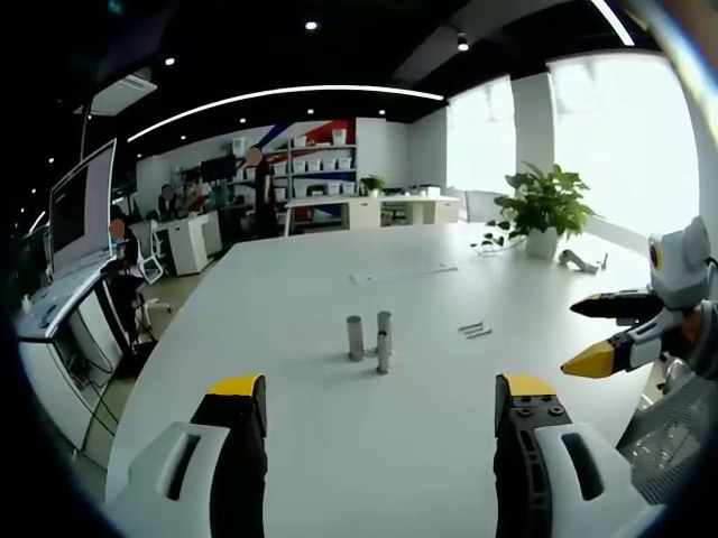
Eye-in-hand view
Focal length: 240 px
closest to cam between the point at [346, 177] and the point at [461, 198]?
point at [461, 198]

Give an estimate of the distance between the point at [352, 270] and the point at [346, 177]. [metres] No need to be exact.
5.0

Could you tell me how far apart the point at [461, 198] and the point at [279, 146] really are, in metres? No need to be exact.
4.1

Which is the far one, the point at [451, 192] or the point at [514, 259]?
point at [451, 192]

